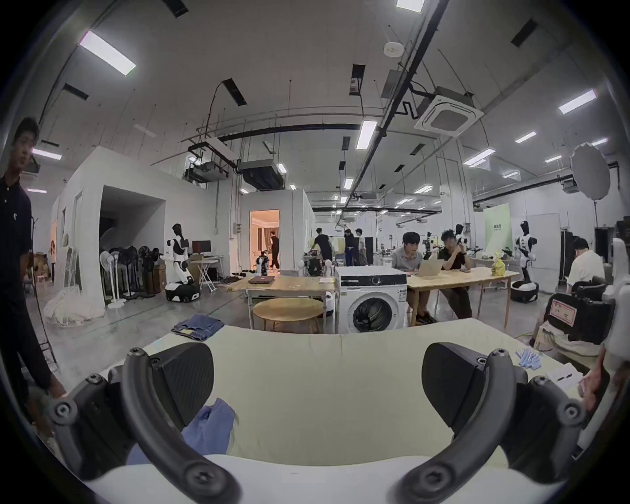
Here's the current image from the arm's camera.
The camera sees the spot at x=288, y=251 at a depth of 643cm.
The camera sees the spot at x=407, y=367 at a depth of 63cm.
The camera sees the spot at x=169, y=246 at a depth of 284cm.
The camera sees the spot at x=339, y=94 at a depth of 382cm.
